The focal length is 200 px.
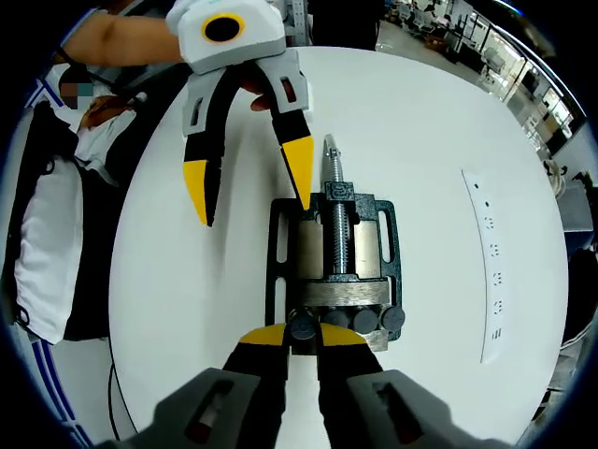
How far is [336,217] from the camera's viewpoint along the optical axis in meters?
0.172

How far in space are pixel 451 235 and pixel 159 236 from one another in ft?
1.259

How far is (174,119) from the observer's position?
0.972 feet

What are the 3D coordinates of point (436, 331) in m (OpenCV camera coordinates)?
(0.154, 0.116, 0.166)

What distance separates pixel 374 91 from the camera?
0.285m

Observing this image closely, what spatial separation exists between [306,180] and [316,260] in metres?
0.075

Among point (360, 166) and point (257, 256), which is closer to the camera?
point (257, 256)

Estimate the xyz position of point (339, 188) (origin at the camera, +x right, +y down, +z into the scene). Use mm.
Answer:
(33, -38, 172)

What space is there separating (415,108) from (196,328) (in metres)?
0.482

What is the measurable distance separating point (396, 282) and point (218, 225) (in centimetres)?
20.6

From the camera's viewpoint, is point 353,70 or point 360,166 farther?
point 353,70

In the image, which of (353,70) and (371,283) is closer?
(371,283)

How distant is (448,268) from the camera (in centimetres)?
18.6

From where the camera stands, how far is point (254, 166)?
239 millimetres

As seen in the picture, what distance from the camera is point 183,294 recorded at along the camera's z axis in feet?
0.631

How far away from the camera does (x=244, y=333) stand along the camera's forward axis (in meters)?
0.179

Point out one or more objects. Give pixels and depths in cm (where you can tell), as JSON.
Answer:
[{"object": "long white ruler", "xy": [492, 271]}, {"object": "grey rubber stopper", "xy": [300, 326], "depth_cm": 10.2}, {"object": "dark metal vise", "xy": [337, 245], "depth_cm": 16.6}]

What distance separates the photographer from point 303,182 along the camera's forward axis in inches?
5.11
